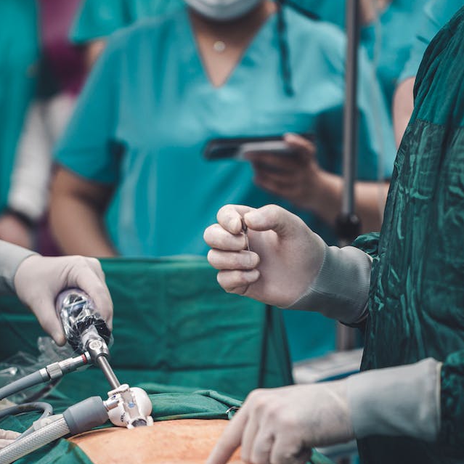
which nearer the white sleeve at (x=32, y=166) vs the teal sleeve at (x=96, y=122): the teal sleeve
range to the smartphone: 2.32 m
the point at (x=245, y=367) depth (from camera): 2.09 m
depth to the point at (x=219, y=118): 2.54 m
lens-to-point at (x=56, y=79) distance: 3.49 m
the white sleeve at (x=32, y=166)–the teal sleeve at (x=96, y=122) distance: 0.75 m
